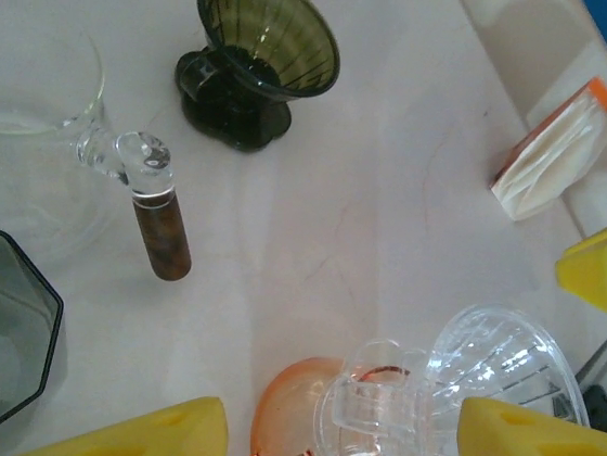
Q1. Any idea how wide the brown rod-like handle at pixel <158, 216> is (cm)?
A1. 2.1

